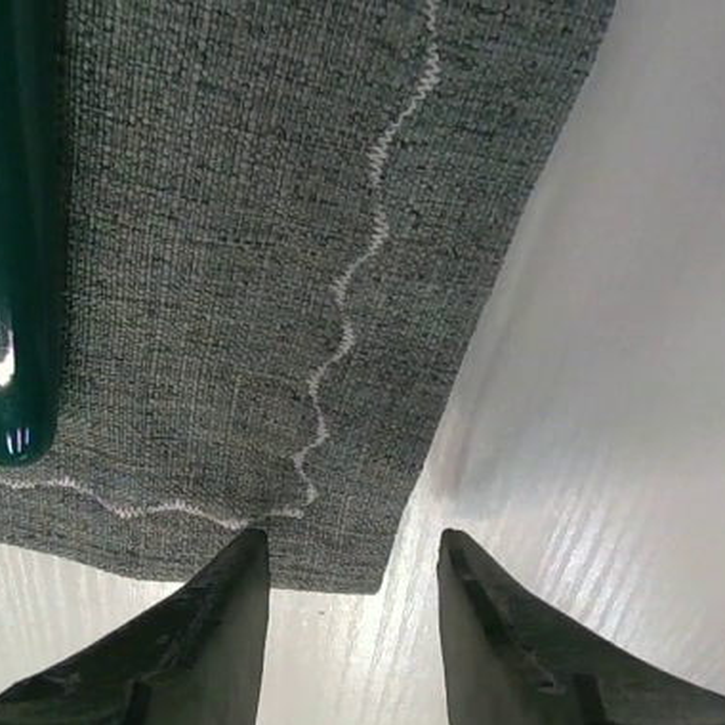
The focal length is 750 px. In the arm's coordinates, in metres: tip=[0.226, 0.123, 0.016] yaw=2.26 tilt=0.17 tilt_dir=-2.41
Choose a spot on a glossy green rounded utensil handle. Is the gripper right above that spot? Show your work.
Glossy green rounded utensil handle: pixel (0, 71)
Where the gripper would land: (352, 498)
Offset right in the image: about -0.046 m
Offset up in the image: about 0.084 m
Image right, in the arm's axes = (cos(yaw), sin(yaw)) = (cos(2.26), sin(2.26)) = (-0.636, 0.772)
Image up, in the arm's axes = (-sin(yaw), cos(yaw)) = (-0.772, -0.636)
Move = offset right * image right + offset up * image up = -0.046 * (-0.636, 0.772) + 0.084 * (-0.772, -0.636) = (-0.036, -0.089) m
New position = tip + move = (0.226, 0.123) + (-0.036, -0.089) = (0.190, 0.034) m
Length of the move = sqrt((-0.036)^2 + (-0.089)^2) = 0.096 m
Lined up (within 0.02 m)? 0.096 >= 0.02, so no
